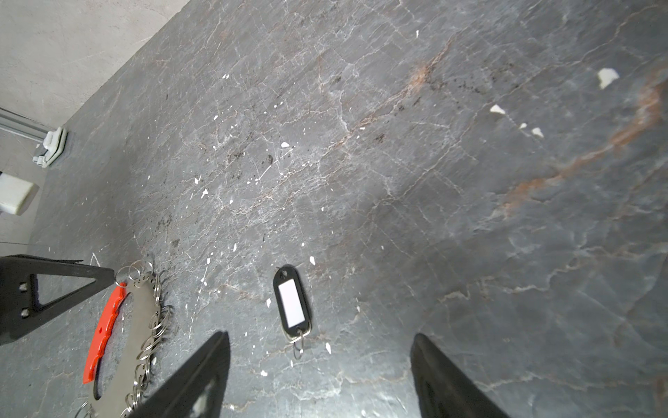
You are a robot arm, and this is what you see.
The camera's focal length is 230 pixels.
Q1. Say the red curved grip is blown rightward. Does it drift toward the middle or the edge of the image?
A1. the middle

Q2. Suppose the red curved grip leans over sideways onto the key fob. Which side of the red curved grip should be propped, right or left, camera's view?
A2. right

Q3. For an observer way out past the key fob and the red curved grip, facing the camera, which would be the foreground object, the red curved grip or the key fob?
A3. the red curved grip

